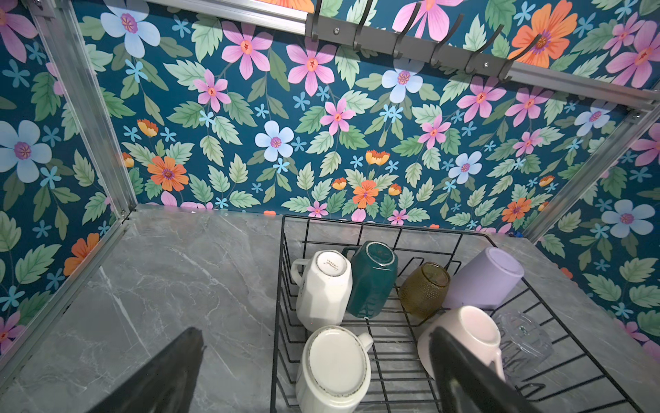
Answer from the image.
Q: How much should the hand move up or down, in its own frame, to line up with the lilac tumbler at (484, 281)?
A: In gripper coordinates, the vertical correction needed to align with the lilac tumbler at (484, 281) is 18.3 centimeters down.
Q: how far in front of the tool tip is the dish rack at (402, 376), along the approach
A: That'd be 15.5 centimeters.
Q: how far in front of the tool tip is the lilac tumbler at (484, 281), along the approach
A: That'd be 22.5 centimeters.
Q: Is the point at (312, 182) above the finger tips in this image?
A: Yes.
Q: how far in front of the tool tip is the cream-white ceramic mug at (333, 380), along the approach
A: That'd be 8.6 centimeters.
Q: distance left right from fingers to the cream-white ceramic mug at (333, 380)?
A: Roughly 2.1 centimeters right for the cream-white ceramic mug at (333, 380).
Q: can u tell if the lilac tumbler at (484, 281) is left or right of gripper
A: right
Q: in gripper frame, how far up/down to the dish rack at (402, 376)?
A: The TCP, moving up or down in gripper coordinates to center on the dish rack at (402, 376), needs to go 30.2 centimeters down.
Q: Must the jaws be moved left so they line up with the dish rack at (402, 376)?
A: No
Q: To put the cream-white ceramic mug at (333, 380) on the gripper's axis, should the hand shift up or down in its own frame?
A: To aim directly at the cream-white ceramic mug at (333, 380), the end effector must shift, in its own frame, down.
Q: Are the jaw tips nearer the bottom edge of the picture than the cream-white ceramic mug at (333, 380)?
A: No.
